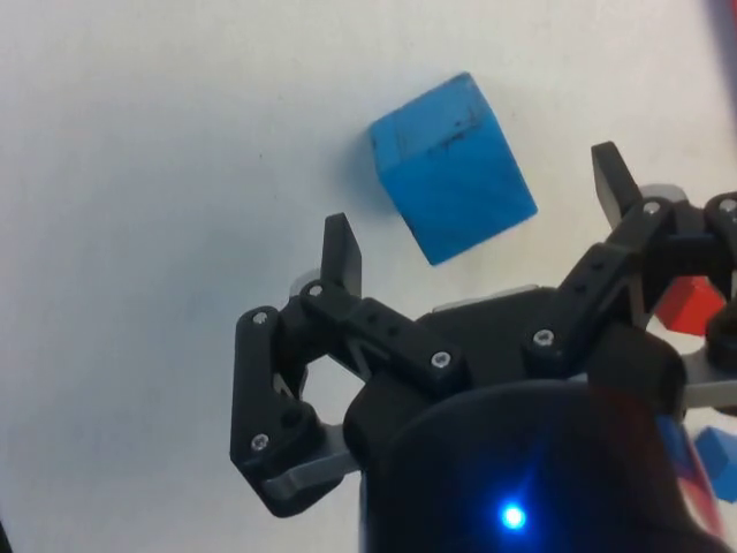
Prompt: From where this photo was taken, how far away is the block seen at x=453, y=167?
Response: 0.252 metres

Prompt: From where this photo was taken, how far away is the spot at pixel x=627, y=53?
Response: 0.298 metres

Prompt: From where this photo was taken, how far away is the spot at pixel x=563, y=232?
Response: 0.344 metres

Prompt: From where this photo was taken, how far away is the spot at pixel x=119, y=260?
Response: 0.338 metres

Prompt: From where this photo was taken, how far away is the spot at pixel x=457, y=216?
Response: 0.263 metres

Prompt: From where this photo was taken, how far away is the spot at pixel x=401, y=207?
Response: 0.260 metres

